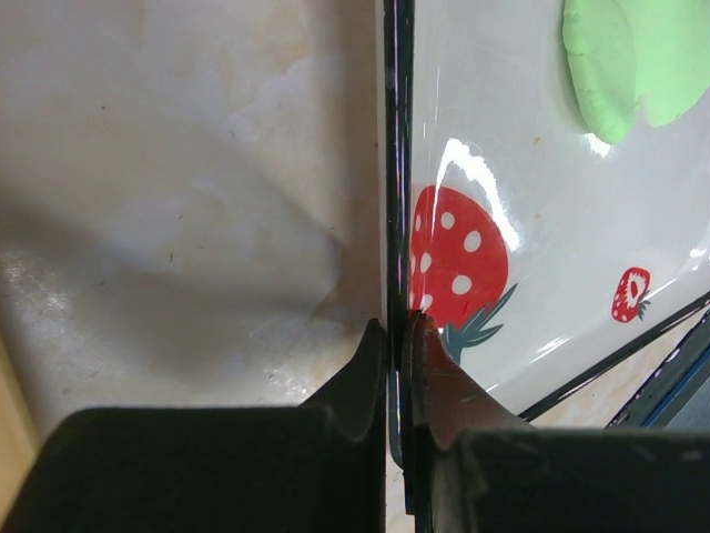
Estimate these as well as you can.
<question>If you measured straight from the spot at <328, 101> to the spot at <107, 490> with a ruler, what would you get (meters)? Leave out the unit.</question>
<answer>0.094</answer>
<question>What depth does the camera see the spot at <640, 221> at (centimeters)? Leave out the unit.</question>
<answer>20.9</answer>
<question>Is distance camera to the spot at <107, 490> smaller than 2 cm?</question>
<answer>No</answer>
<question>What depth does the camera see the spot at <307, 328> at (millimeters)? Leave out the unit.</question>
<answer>142</answer>
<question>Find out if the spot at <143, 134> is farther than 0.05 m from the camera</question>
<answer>Yes</answer>
